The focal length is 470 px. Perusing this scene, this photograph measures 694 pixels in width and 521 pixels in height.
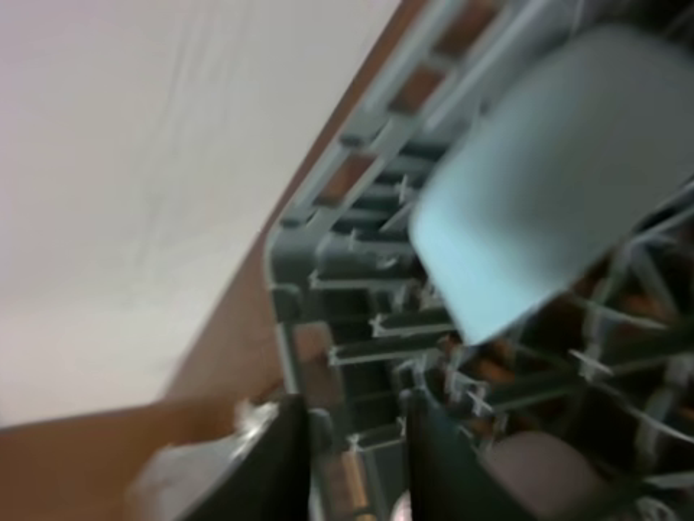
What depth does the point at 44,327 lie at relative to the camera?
2.344ft

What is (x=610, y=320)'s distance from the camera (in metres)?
0.224

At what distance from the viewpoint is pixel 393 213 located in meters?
0.365

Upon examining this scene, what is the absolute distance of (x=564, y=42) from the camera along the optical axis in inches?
9.11

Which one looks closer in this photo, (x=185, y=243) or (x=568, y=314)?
(x=568, y=314)

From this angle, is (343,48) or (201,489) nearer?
(343,48)

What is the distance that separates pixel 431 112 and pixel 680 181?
165 millimetres

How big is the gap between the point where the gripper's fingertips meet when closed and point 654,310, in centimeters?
17.7

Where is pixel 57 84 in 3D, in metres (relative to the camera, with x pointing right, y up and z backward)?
(-0.225, 0.137, -0.362)

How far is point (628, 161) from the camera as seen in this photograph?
127 mm

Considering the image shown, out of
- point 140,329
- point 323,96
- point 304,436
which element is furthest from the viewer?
point 140,329

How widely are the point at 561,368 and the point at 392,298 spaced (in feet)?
0.481

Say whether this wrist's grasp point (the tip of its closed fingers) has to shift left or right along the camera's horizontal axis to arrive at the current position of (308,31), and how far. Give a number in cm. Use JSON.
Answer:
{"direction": "left", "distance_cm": 3.1}

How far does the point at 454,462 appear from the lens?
0.212 feet

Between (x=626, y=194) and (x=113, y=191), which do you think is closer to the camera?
(x=626, y=194)

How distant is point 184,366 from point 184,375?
0.019 metres

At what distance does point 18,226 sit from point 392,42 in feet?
1.400

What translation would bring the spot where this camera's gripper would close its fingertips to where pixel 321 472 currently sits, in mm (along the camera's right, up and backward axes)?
(-17, -104, -211)

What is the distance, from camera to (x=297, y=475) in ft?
0.246

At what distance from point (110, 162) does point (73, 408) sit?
917 millimetres

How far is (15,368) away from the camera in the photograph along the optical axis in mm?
827

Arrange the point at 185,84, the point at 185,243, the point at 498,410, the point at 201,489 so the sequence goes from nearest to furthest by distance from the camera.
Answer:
the point at 498,410, the point at 185,84, the point at 185,243, the point at 201,489

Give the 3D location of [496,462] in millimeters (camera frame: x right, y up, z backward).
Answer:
(72, -97, -225)

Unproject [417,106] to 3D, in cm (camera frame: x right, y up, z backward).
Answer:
(3.9, 8.5, -25.9)

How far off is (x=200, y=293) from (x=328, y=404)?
474 millimetres

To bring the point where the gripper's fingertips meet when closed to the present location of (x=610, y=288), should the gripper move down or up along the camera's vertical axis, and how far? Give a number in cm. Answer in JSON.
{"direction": "up", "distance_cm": 2.1}

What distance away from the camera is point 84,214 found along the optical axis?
505 mm
